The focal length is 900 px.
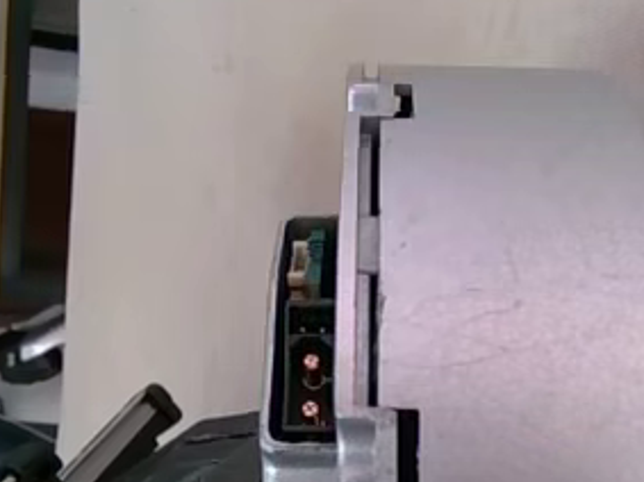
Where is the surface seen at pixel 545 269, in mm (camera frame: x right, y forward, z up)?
(18, 70, -2)

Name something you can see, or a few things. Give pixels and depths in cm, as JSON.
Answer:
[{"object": "motor housing", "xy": [540, 444], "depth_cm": 6.3}]

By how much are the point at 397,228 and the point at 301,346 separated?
0.060 feet

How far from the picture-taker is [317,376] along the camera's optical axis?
0.083 m

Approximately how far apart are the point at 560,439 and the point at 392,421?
12mm

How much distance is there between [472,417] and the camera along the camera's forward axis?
0.064m

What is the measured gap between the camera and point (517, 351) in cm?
6.6

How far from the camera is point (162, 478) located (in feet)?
0.515

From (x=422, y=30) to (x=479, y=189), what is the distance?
0.409 ft

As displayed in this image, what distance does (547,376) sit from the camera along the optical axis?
6.5 cm

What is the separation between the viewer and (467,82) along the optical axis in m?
0.089

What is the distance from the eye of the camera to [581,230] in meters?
0.073

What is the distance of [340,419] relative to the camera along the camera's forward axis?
0.066 metres

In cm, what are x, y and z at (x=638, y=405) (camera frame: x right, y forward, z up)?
(2.3, 6.5, -1.2)
